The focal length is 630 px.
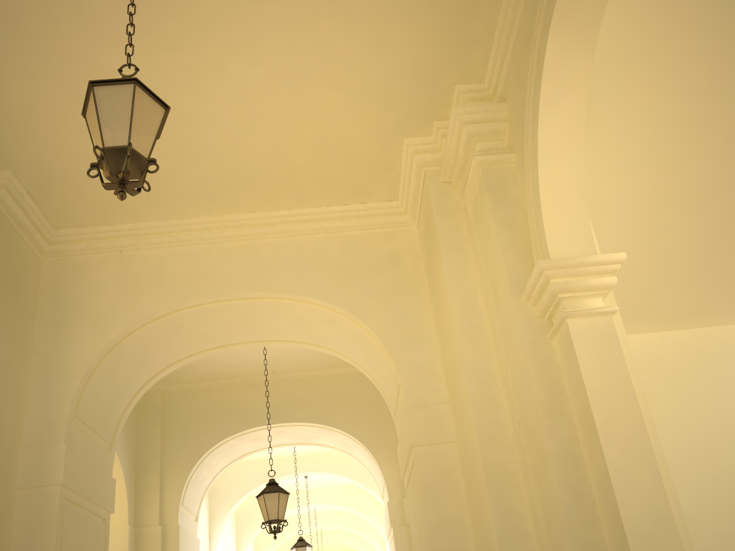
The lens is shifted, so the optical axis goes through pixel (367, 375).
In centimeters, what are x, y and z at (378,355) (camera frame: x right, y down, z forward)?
(13, -24, 744)

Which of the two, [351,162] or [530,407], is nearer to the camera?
[530,407]

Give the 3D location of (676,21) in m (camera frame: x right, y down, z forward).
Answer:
(2.88, -3.30, 5.86)

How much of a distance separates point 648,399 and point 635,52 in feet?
23.3

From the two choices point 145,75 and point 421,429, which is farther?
point 421,429

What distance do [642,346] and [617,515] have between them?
28.9ft

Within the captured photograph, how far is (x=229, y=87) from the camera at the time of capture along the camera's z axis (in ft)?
19.1

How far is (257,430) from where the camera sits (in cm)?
1152

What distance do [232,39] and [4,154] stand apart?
2678 millimetres

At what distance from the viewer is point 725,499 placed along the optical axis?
10921 millimetres

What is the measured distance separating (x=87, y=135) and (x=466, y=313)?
4.09 meters

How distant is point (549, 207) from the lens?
4.97m

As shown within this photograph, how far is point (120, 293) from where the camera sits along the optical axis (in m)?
7.25

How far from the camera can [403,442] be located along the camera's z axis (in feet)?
23.6

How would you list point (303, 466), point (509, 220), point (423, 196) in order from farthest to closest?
point (303, 466) → point (423, 196) → point (509, 220)

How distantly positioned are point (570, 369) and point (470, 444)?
1409mm

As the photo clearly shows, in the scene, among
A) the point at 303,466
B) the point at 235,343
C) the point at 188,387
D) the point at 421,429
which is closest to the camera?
the point at 421,429

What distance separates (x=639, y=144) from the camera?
24.0 feet

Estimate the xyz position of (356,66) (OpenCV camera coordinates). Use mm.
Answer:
(-102, -2845, 5778)

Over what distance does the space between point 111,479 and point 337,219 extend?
4.20 metres

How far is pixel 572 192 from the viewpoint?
498cm

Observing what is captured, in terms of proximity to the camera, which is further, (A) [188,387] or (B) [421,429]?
(A) [188,387]

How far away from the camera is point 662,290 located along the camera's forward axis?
10.7 m
